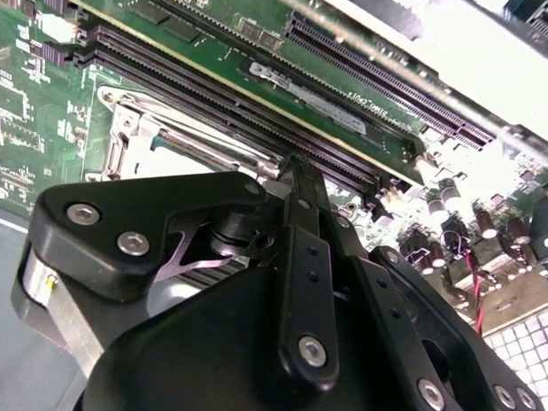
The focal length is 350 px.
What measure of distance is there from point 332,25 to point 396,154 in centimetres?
8.2

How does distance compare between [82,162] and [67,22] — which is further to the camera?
[82,162]

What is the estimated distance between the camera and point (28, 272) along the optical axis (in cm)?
7.6

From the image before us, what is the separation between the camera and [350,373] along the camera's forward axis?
0.239 ft

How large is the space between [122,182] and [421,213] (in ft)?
0.472

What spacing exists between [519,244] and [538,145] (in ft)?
0.393

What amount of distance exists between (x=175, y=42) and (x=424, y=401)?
115mm

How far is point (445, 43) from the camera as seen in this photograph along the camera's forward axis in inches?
2.37

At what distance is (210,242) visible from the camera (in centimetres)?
10.7

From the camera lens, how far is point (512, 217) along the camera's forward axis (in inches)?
6.64

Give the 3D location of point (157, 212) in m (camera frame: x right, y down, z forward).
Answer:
(-0.028, 0.002, 0.084)

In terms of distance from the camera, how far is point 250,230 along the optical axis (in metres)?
0.108

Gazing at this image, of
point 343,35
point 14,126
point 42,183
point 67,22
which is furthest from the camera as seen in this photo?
point 42,183

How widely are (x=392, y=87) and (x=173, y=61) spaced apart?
86 mm

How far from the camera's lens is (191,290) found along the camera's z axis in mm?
250

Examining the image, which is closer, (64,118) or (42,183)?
(64,118)

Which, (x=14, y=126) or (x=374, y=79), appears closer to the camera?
(x=374, y=79)

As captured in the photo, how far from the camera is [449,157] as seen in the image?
153 mm

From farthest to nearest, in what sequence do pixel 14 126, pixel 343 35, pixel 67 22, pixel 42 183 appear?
1. pixel 42 183
2. pixel 14 126
3. pixel 67 22
4. pixel 343 35

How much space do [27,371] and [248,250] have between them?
156 mm

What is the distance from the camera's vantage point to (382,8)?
0.191 ft

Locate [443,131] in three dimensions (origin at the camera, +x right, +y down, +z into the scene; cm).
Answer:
(6.9, -3.0, 14.2)

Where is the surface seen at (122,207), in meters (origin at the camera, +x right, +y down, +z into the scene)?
(-0.035, 0.000, 0.080)
